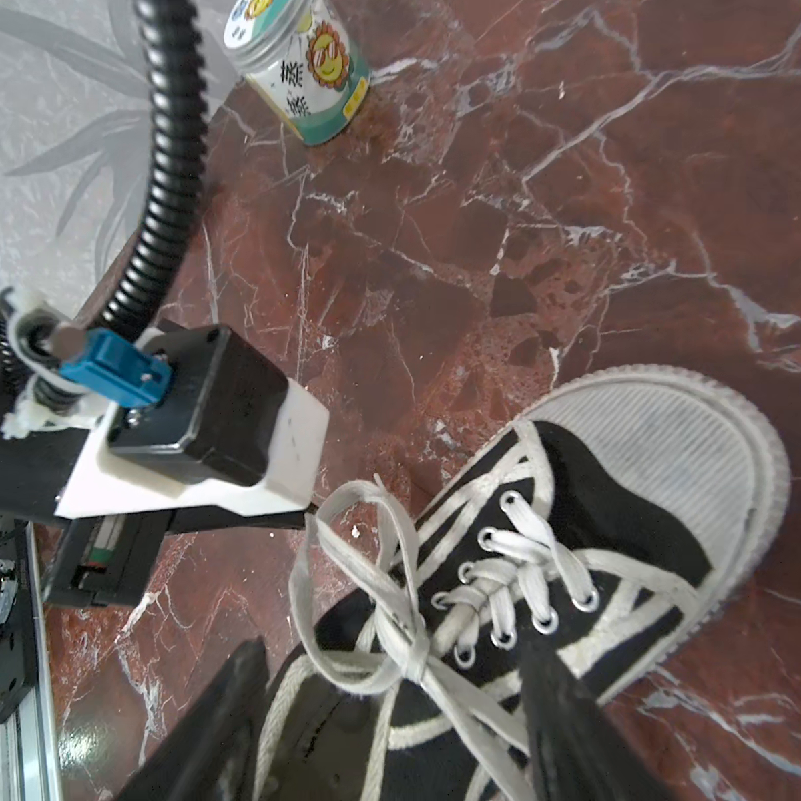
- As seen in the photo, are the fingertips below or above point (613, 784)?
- above
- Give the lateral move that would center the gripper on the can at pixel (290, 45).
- left by 2.5in
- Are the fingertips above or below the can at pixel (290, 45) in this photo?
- below
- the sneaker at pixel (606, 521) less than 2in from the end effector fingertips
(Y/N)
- N
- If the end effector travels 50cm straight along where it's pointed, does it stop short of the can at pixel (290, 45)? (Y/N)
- N
